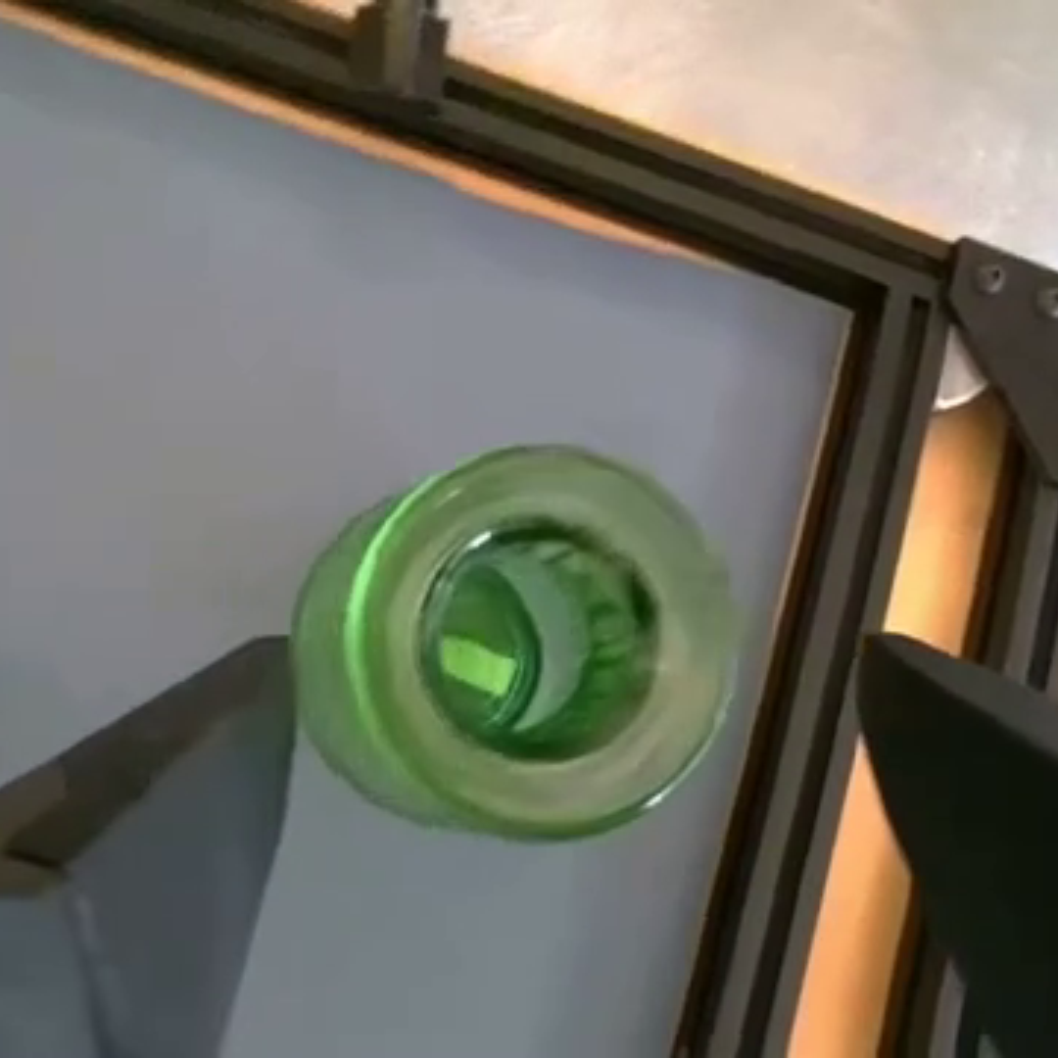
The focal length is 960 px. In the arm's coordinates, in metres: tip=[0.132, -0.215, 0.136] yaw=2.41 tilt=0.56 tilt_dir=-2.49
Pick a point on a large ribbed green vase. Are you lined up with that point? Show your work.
Large ribbed green vase: at (515, 568)
Spot straight below the gripper: (528, 691)
Offset right in the image ≈ -0.002 m
Offset up in the image ≈ 0.017 m
Image right, in the arm's axes = (cos(yaw), sin(yaw)) = (cos(2.41), sin(2.41)) = (-0.744, 0.668)
Image up, in the arm's axes = (-sin(yaw), cos(yaw)) = (-0.668, -0.744)
Move = offset right × image right + offset up × image up = -0.002 × (-0.744, 0.668) + 0.017 × (-0.668, -0.744) = (-0.010, -0.014) m
Goal = tip + move = (0.132, -0.215) + (-0.010, -0.014) = (0.122, -0.229) m
Length of the move = √((-0.010)² + (-0.014)²) = 0.017 m
Lined up (within 0.02 m)? 0.017 < 0.02, so yes
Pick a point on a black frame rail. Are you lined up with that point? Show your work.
Black frame rail: at (365, 69)
Spot straight below the gripper: (528, 691)
Offset right in the image ≈ -0.027 m
Offset up in the image ≈ 0.161 m
Image right, in the arm's axes = (cos(yaw), sin(yaw)) = (cos(2.41), sin(2.41)) = (-0.744, 0.668)
Image up, in the arm's axes = (-sin(yaw), cos(yaw)) = (-0.668, -0.744)
Move = offset right × image right + offset up × image up = -0.027 × (-0.744, 0.668) + 0.161 × (-0.668, -0.744) = (-0.087, -0.138) m
Goal = tip + move = (0.132, -0.215) + (-0.087, -0.138) = (0.045, -0.353) m
Length of the move = √((-0.087)² + (-0.138)²) = 0.163 m
Lined up (within 0.02 m)? 0.163 ≥ 0.02, so no
